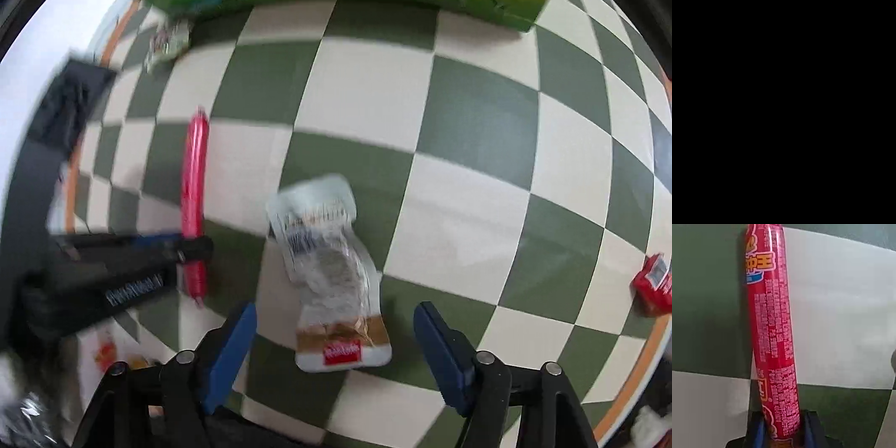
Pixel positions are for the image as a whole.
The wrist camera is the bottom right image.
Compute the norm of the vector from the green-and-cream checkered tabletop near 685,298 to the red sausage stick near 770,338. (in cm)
~5 centimeters
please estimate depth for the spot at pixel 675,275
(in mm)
~102 millimeters
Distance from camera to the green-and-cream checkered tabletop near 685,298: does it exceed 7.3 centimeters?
Yes
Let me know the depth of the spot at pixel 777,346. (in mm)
~94 millimeters
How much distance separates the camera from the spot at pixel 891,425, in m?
~0.13 meters
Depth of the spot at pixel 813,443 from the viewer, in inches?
~3 inches
